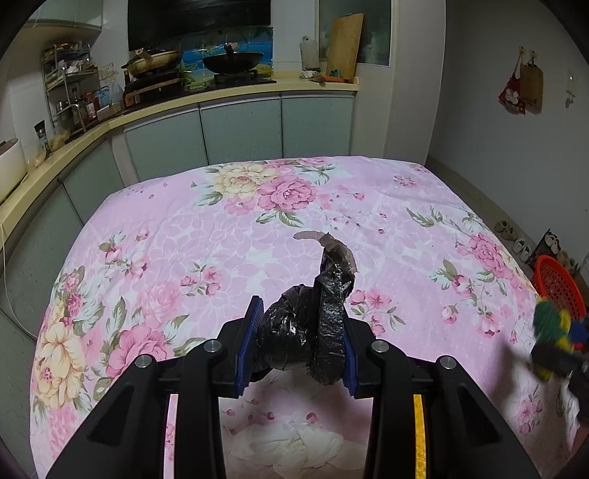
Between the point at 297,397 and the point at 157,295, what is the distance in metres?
0.160

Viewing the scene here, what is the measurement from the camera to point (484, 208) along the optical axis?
5.084ft

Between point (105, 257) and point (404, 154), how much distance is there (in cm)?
115.5

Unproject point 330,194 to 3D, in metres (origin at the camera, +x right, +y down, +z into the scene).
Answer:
(0.050, -0.062, 0.315)

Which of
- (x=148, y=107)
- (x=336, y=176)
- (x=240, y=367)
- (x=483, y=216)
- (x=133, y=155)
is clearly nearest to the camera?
(x=240, y=367)

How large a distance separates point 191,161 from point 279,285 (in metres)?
0.965

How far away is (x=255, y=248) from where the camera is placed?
245 millimetres

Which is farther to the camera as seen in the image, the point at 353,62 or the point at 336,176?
the point at 353,62

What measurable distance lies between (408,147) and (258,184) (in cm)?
93.5

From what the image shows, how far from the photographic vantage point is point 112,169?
763 millimetres

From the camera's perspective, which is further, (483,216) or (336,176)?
(483,216)

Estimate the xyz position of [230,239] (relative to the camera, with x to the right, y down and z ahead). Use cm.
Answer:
(-7.2, 0.0, 25.3)

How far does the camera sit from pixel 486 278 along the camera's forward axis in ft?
0.674

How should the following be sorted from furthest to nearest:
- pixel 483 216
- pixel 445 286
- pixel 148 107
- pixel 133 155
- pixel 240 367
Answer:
pixel 483 216 > pixel 133 155 > pixel 148 107 > pixel 445 286 > pixel 240 367

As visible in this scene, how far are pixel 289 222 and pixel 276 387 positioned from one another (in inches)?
7.19

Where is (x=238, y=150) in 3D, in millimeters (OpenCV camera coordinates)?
(-257, -416, 1005)

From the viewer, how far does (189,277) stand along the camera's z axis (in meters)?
0.214

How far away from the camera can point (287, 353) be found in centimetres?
8.2

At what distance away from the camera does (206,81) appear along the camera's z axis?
1067 millimetres

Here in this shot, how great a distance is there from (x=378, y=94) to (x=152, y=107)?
0.970 m

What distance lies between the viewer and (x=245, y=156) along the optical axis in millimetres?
1039

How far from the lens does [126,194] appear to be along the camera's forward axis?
1.018ft
